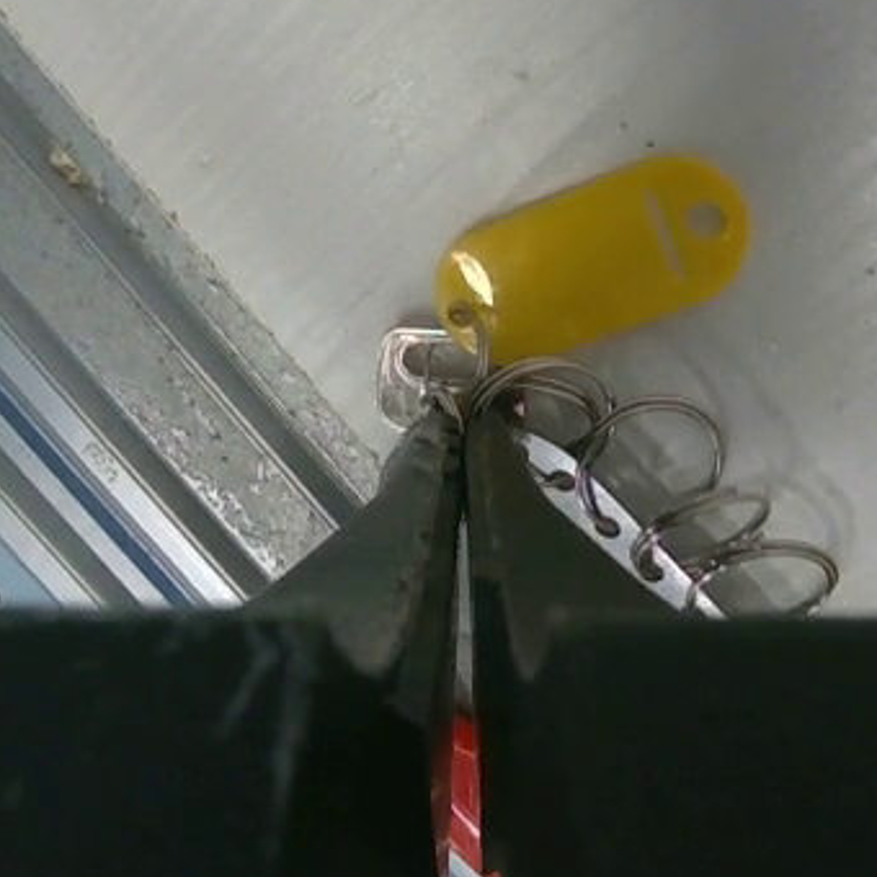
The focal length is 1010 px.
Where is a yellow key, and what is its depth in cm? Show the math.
Position in the image: (602, 259)
Endpoints: (443, 319), (744, 203)
Apparent size = sqrt((744 - 443)**2 + (319 - 203)**2) = 323 px
Actual size ~ 4.9 cm
Distance from the camera = focal length * actual size / apparent size = 1010 * 4.9 / 323 = 15.3 cm
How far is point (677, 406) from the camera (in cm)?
15.5
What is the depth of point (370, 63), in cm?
15.1
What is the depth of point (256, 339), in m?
0.176
